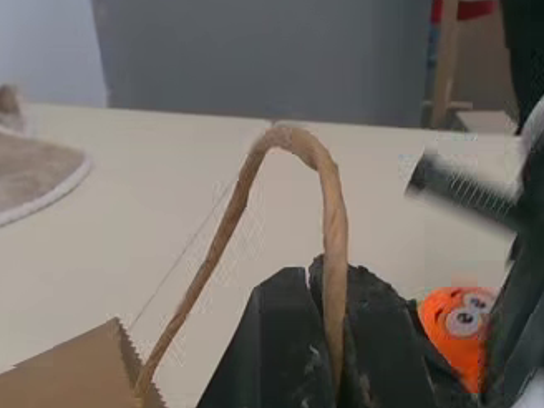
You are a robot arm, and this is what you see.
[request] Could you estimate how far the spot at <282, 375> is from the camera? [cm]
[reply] about 6.3 cm
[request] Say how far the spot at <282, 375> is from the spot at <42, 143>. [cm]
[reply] about 61.4 cm
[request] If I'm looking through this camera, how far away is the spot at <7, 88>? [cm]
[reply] about 70.6 cm
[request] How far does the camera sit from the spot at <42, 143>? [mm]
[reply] about 631 mm
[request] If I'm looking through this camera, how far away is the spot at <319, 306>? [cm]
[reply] about 7.5 cm
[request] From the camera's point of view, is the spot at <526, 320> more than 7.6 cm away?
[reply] yes
